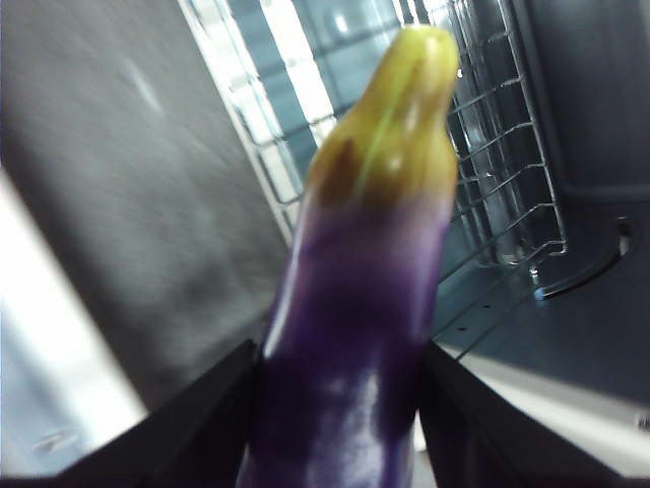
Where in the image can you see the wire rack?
[488,173]

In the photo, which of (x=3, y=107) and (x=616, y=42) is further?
(x=616, y=42)

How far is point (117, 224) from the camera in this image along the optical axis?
0.213 m

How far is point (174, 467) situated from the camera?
7.1cm

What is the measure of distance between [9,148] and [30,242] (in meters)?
0.039

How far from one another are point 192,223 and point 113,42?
8.9cm

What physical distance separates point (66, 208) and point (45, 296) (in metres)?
0.039

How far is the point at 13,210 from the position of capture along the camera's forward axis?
0.623ft

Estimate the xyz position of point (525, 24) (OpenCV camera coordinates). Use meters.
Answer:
(0.130, -0.147, 0.310)

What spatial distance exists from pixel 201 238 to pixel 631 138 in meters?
0.271

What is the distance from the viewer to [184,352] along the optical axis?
23.3 cm

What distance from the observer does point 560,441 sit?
0.074 meters

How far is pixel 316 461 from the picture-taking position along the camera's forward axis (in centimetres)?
9.4

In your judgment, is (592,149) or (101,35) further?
(592,149)

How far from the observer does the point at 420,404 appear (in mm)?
107

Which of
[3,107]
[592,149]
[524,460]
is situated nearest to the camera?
[524,460]

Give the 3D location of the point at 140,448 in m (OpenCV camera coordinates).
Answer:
(-0.030, 0.033, 0.073)

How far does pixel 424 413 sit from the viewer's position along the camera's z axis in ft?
0.346
